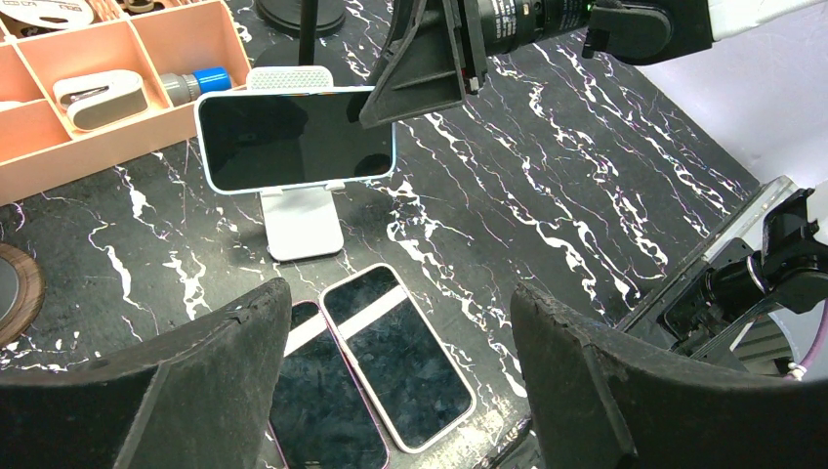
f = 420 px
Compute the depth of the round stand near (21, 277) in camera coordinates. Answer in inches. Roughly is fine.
Approx. 12 in.
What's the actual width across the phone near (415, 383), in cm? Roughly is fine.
Approx. 7 cm.
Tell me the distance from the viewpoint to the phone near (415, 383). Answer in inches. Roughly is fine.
Approx. 14 in.
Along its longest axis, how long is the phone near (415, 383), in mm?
Approx. 151 mm.
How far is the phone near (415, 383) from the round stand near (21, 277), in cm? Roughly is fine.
Approx. 31 cm.
